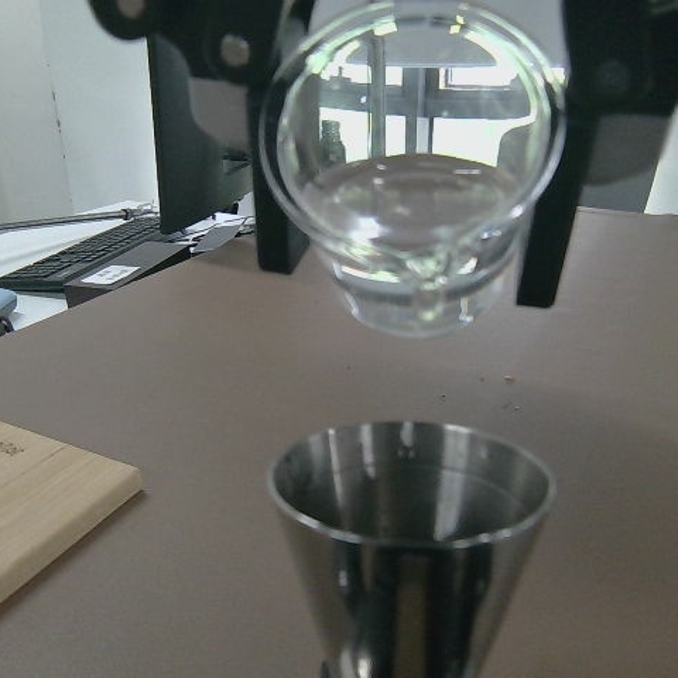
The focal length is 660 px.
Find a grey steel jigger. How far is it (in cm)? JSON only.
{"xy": [410, 521], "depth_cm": 12.6}
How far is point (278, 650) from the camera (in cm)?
32.0
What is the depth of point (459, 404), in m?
0.54
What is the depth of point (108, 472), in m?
0.43
